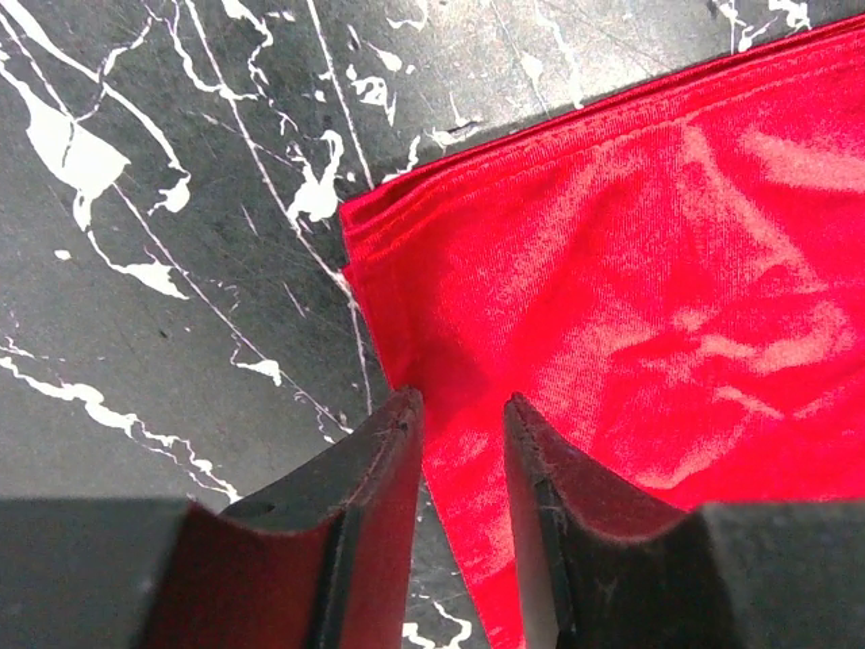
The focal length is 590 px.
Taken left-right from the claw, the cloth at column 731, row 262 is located 7.4 cm right.
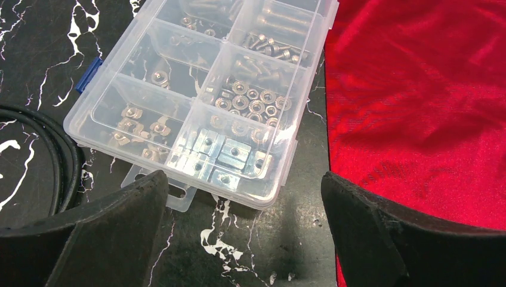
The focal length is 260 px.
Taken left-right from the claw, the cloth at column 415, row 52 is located 16.1 cm right.
